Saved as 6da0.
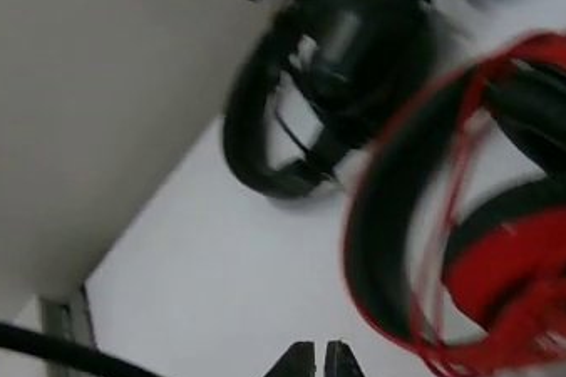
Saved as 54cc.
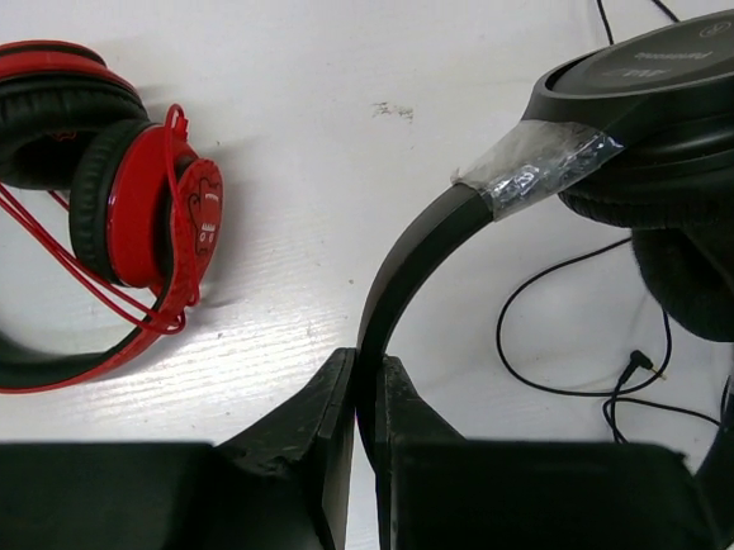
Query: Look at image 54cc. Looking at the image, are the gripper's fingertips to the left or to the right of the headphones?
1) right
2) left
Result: 1)
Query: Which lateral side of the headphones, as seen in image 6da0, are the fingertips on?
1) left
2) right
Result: 1)
